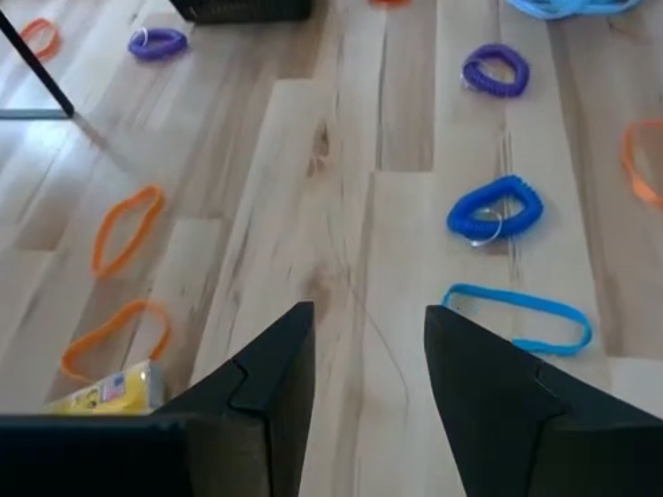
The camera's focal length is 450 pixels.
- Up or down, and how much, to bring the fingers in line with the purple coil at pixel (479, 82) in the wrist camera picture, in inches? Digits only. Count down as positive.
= -2.4
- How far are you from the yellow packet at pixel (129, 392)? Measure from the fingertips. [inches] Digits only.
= 7.0
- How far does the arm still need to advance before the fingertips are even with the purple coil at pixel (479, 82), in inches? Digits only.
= 10.3
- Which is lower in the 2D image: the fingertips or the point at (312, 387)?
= the point at (312, 387)
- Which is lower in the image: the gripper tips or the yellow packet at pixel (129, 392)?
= the yellow packet at pixel (129, 392)
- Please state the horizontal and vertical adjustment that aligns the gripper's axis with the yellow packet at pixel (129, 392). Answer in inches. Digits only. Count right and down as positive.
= (-4.5, 3.7)
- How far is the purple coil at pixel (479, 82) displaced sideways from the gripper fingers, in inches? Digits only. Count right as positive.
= 4.1
